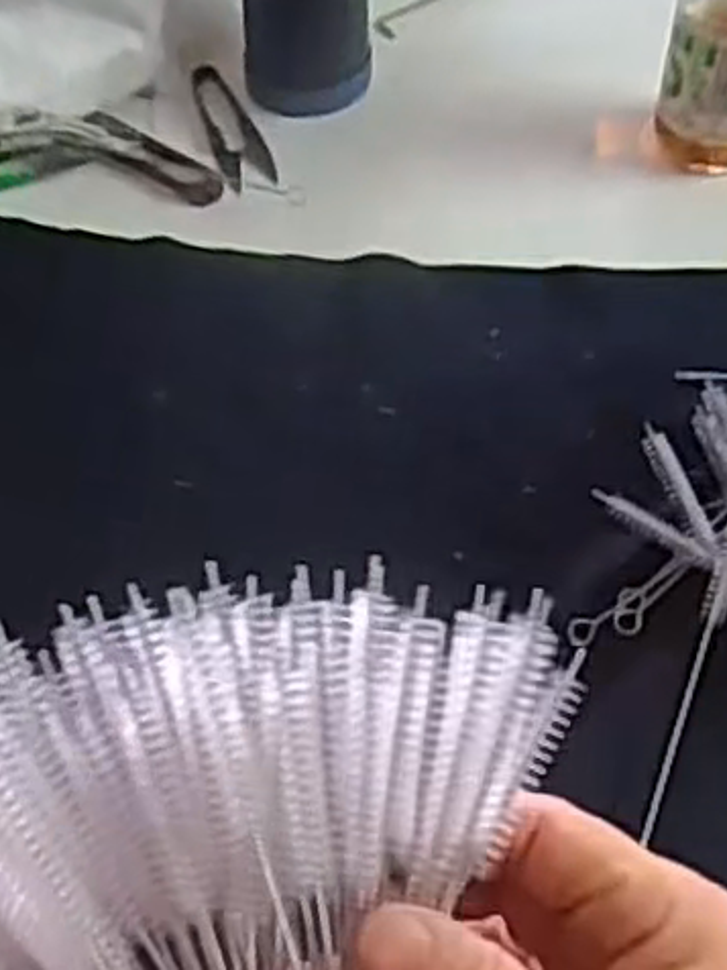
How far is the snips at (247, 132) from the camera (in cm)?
73.1
